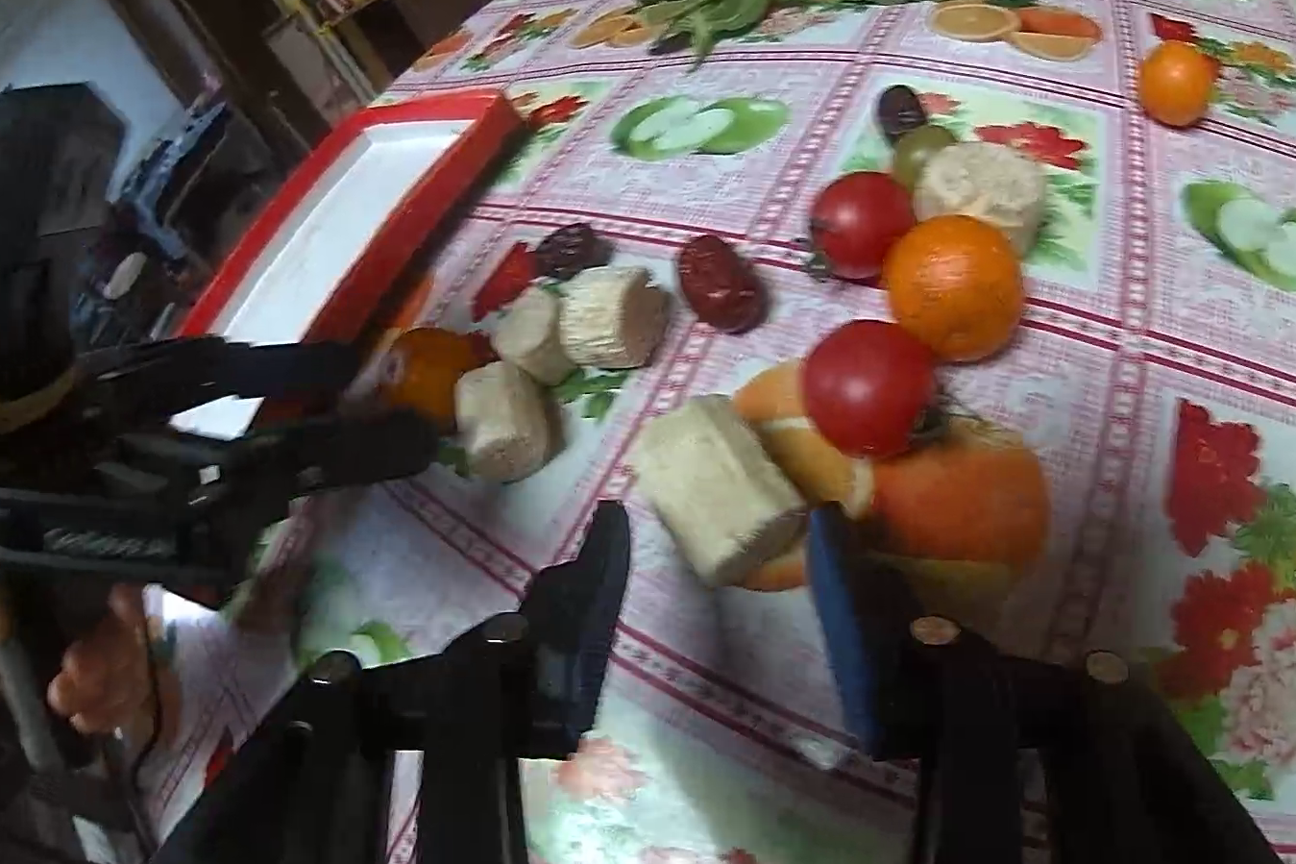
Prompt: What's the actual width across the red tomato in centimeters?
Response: 3.0

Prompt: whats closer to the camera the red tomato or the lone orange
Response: red tomato

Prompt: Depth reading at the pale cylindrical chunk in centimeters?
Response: 11.4

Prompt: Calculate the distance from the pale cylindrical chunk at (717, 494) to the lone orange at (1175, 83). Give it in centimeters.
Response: 21.4

